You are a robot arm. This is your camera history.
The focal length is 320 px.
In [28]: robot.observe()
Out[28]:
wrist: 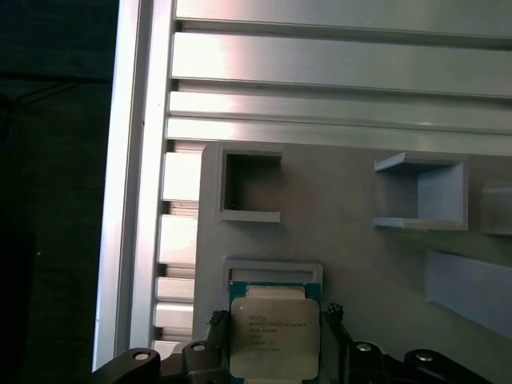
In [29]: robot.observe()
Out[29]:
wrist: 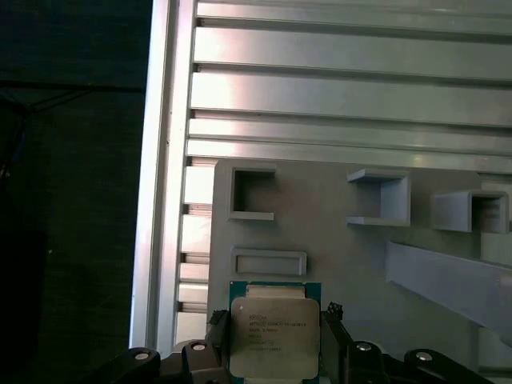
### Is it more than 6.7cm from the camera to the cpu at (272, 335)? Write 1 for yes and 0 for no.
1

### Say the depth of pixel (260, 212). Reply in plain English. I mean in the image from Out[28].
Approximately 15.6cm.

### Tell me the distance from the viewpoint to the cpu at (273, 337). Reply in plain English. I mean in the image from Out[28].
Around 15.0cm.

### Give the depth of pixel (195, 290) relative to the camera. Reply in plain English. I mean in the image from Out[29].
It's 25.8cm away.

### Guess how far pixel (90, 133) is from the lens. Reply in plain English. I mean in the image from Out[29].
I'd say 111.0cm.

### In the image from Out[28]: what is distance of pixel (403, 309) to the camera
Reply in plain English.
Around 19.3cm.

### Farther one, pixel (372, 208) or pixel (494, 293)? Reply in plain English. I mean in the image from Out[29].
Pixel (372, 208) is the more distant one.

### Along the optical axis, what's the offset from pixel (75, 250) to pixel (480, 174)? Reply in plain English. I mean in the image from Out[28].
About -83.2cm.

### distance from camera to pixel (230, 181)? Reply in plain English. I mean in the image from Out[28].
That's 18.4cm.

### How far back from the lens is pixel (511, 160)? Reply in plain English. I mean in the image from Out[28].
19.9cm.

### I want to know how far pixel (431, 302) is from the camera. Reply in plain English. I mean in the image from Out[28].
I'd say 19.3cm.

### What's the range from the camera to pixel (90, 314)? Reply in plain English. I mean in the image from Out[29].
About 107.9cm from the camera.

